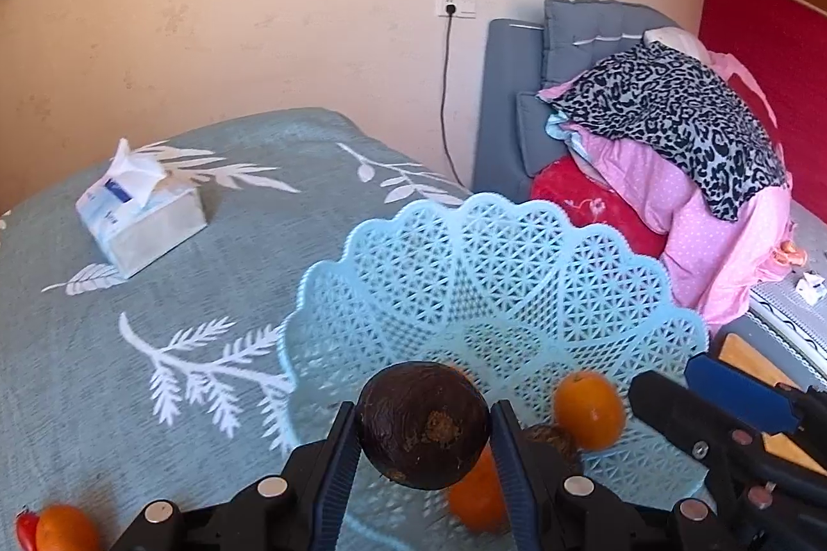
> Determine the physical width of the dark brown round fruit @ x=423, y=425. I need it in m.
About 0.039 metres.
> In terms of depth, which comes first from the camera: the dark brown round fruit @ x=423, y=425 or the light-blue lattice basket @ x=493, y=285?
The closer one is the dark brown round fruit.
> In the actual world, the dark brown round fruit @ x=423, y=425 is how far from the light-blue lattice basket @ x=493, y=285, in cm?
15.9 centimetres
